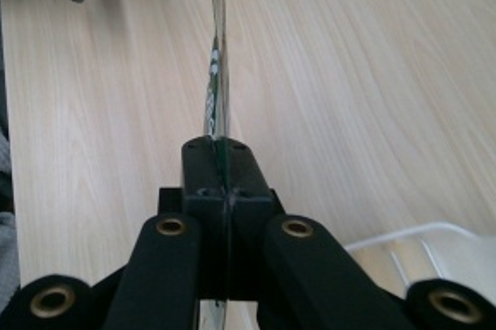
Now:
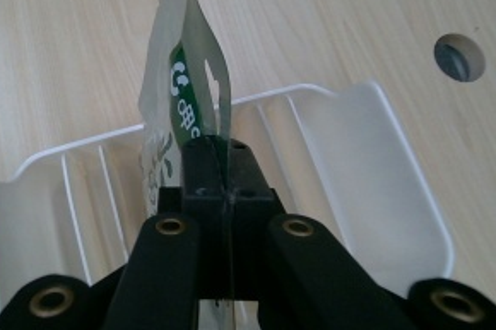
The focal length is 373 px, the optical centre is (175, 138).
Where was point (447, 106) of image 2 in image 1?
out of view
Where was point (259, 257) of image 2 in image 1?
on the gripper
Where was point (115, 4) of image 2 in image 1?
[233, 126]
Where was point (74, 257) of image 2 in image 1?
out of view
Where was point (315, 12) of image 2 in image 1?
[438, 125]
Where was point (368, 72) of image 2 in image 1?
out of view
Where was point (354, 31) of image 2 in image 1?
[486, 143]
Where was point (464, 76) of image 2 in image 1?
out of view
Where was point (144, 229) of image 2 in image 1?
on the gripper
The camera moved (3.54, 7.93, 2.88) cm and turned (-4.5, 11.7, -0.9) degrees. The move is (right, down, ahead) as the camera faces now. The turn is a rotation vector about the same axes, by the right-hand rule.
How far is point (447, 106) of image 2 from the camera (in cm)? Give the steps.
In image 1: out of view, so can't triangulate
Depth ≈ 33.0 cm
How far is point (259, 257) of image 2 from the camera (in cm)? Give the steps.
In image 1: it moves with the camera, so can't triangulate
Depth ≈ 7.8 cm
